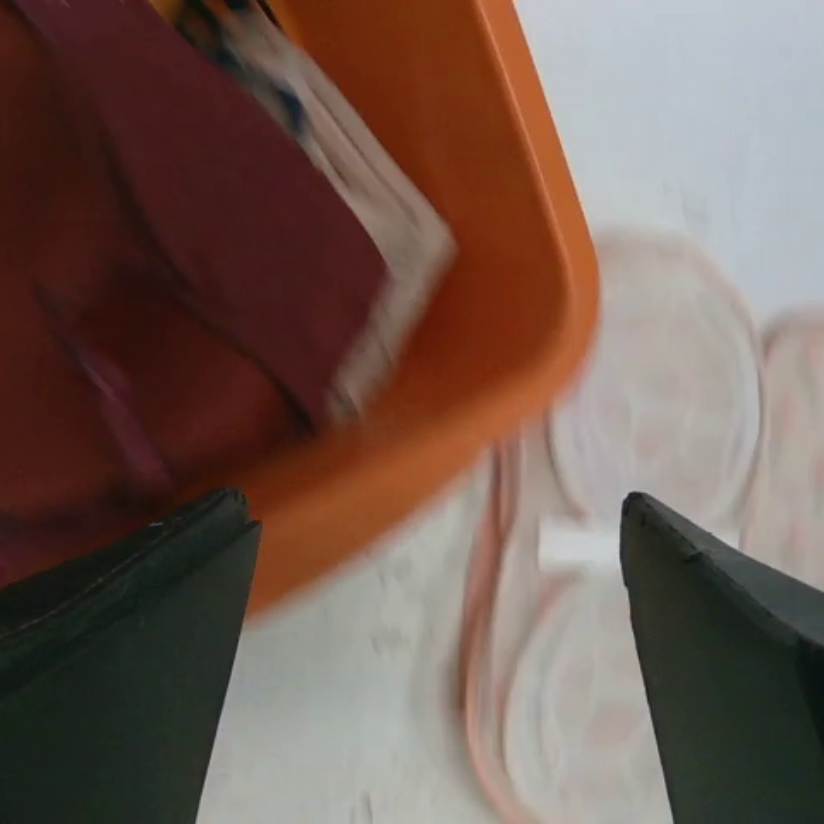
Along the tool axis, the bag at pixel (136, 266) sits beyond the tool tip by 0.089 m.
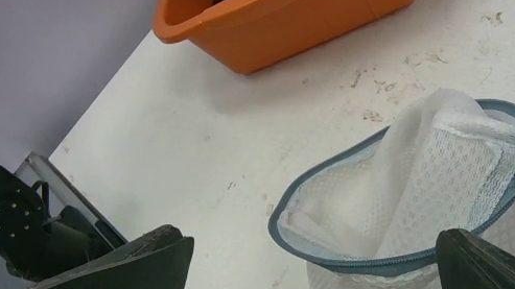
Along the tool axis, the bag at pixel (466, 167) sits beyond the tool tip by 0.031 m.
